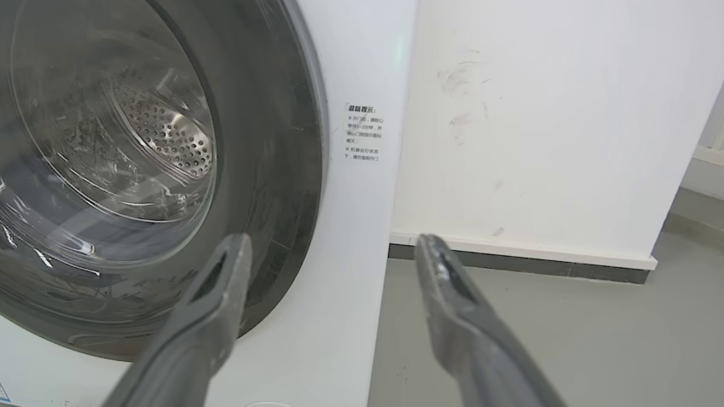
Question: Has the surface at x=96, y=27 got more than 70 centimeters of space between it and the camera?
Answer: no

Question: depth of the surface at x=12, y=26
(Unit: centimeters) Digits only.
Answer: 37.1

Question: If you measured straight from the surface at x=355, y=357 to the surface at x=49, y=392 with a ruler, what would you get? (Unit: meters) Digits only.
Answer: 0.482

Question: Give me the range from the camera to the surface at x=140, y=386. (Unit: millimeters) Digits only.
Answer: 65

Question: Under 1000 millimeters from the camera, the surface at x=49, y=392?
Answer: yes

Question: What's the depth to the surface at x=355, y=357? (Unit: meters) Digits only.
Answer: 0.485

